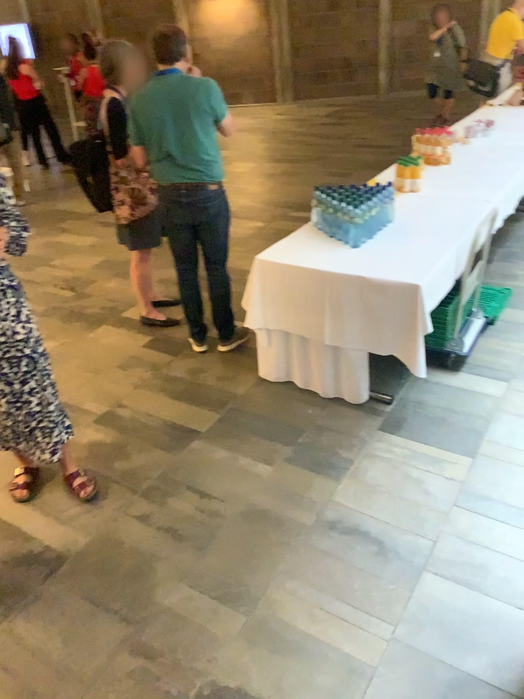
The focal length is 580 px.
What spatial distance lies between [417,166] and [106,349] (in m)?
2.41

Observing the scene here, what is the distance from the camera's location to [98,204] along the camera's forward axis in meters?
3.36

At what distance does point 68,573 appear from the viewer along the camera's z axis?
7.31 ft

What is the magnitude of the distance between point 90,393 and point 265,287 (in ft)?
3.96

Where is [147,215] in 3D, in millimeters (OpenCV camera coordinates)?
(-648, -721, 3318)

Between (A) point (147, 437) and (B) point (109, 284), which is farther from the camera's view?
(B) point (109, 284)

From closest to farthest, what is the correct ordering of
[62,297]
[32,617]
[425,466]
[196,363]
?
[32,617], [425,466], [196,363], [62,297]

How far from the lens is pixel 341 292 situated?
105 inches

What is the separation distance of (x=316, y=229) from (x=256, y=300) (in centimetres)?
51

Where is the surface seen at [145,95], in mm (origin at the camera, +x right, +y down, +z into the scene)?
(-570, -1207, 2848)

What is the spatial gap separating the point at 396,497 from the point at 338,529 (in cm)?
30

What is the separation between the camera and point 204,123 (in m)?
2.99

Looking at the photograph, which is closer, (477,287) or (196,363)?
(196,363)

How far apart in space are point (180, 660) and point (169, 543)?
1.63ft

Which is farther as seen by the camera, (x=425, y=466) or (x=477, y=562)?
(x=425, y=466)

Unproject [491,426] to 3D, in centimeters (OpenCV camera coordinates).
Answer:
(109, 40, 275)

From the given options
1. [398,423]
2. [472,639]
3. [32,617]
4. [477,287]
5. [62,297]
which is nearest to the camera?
[472,639]

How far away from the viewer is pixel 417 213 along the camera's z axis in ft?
10.7

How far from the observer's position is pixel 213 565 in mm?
2199

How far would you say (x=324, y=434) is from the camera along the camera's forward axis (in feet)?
9.22

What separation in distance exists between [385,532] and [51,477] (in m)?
1.53

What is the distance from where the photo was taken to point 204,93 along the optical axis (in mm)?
2977

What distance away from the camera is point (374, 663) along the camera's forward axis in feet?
5.96
